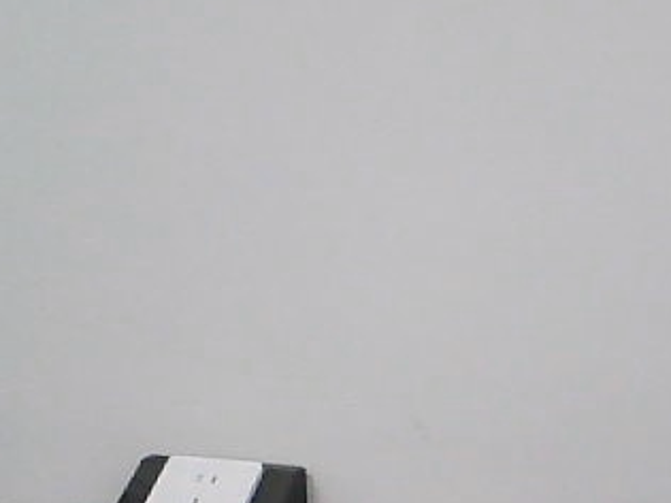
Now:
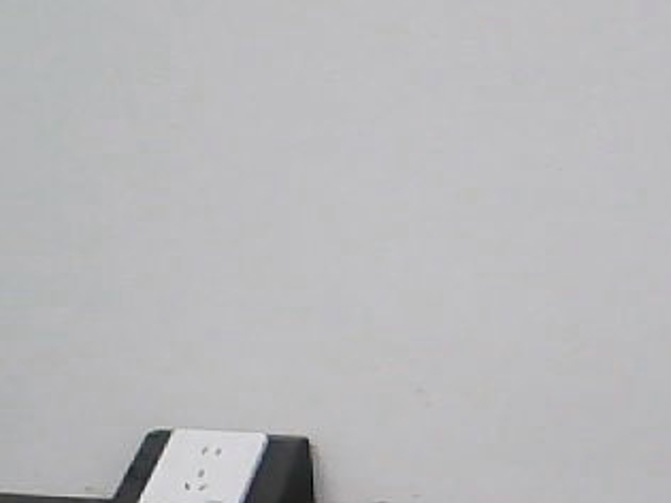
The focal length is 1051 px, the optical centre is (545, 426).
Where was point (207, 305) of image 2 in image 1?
[208, 332]
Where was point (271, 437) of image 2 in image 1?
[268, 467]
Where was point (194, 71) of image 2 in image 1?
[203, 101]
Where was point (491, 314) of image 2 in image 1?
[490, 351]
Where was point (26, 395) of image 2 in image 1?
[23, 414]
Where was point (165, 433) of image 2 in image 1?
[161, 459]
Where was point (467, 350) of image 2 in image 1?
[466, 386]
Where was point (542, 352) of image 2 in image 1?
[540, 391]
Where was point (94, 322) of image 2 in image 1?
[94, 345]
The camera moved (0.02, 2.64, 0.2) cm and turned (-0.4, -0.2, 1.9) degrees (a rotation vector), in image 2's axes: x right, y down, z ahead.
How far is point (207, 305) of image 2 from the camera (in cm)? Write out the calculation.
Same point in image 1: (208, 332)
Lens distortion: small
Without the rotation = (208, 332) rotated by (0.4, 0.2, -1.9) degrees = (209, 336)
Shift in y = 336 - 305 = 31 px
Pixels from centre = 336 - 426 = -90 px
Depth = (focal length · move down - pixels from centre · move ahead) / shift = (1051 · 2.64 - (-90) · 0.2) / 31 = (2774.64 - (-18)) / 31 = 2792.64 / 31 = 90.1 cm
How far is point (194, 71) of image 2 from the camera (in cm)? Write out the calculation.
Same point in image 1: (203, 101)
Lens distortion: small
Without the rotation = (203, 101) rotated by (0.4, 0.2, -1.9) degrees = (196, 105)
Shift in y = 105 - 71 = 34 px
Pixels from centre = 105 - 426 = -321 px
Depth = (focal length · move down - pixels from centre · move ahead) / shift = (1051 · 2.64 - (-321) · 0.2) / 34 = (2774.64 - (-64.2)) / 34 = 2838.84 / 34 = 83.5 cm
